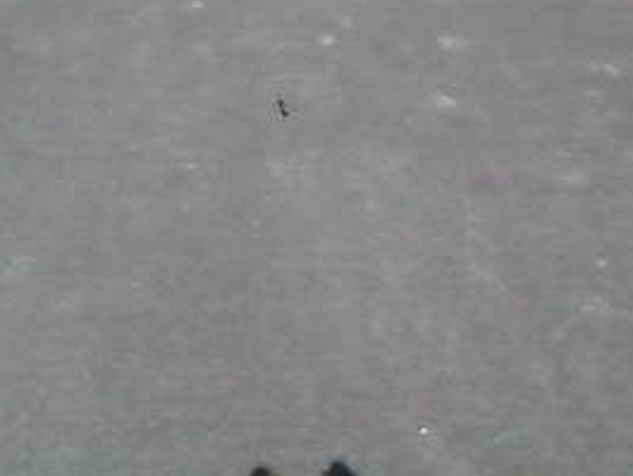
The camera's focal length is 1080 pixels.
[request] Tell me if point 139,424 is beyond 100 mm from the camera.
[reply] yep
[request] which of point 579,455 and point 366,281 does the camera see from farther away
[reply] point 366,281
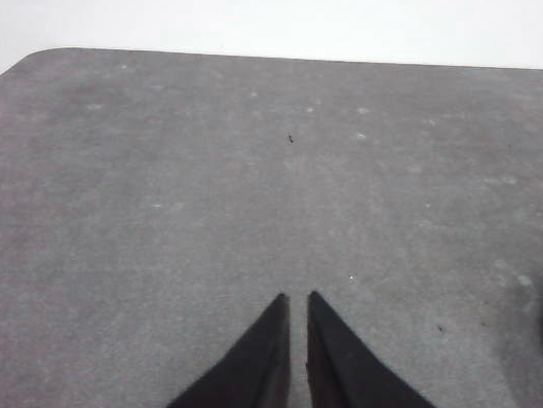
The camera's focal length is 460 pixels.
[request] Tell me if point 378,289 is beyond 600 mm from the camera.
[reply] nope
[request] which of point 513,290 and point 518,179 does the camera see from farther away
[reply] point 518,179
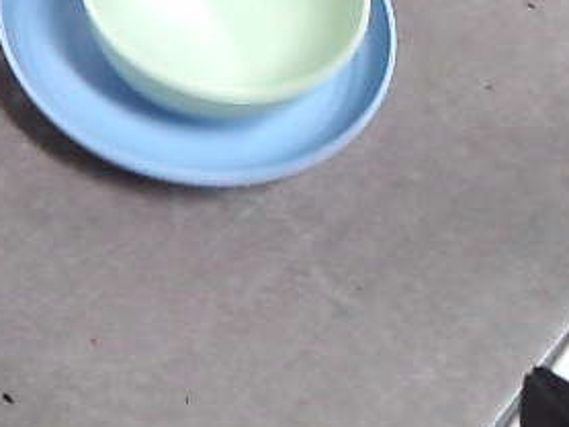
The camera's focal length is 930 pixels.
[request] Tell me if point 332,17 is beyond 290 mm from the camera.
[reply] yep
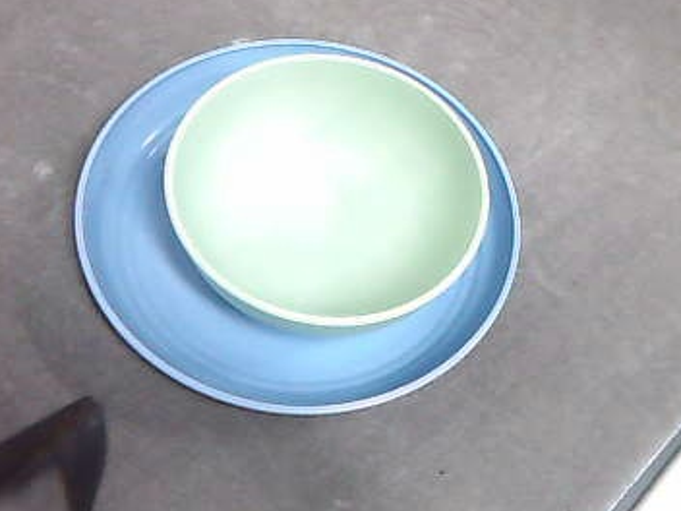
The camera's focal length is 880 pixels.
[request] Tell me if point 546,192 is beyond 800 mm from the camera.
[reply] nope
